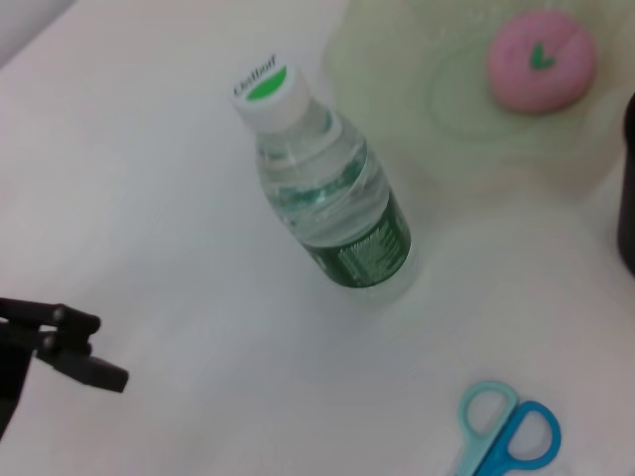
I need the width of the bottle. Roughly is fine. 2 inches
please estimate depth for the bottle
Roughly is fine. 12 inches
